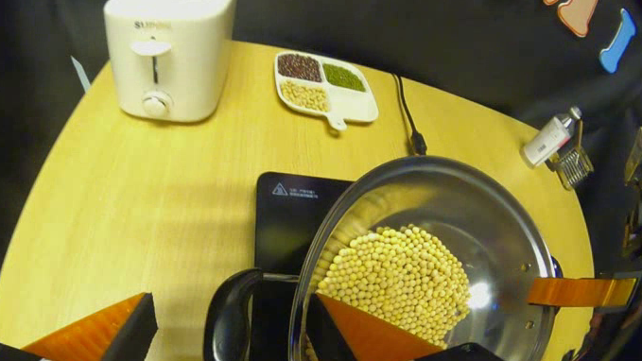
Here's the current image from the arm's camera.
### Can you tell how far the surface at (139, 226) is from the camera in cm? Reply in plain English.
I'd estimate 22.6 centimeters.

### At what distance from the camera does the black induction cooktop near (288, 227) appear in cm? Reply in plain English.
Roughly 23.3 centimeters from the viewpoint.

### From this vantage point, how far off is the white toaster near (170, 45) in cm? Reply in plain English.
22.4 centimeters or so.

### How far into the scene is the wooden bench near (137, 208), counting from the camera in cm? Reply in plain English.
About 23.5 centimeters.

